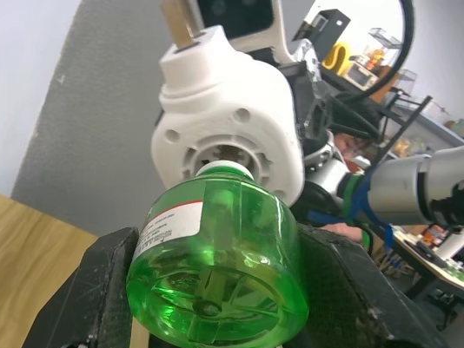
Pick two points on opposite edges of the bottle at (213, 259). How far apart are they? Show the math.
Real size ≈ 4.1 cm
Edge pixels: (128, 272), (299, 248)
Apparent size = sqrt((299 - 128)^2 + (272 - 248)^2) = 173 px
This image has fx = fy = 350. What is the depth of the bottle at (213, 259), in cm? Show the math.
Depth = focal length * real size / apparent size = 350 * 4.1 / 173 = 8.3 cm
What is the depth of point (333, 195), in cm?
31.0
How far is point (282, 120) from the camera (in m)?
0.112
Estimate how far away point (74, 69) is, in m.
0.618
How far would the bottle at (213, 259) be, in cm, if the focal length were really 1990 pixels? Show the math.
Depth = focal length * real size / apparent size = 1990 * 4.1 / 173 = 47.2 cm
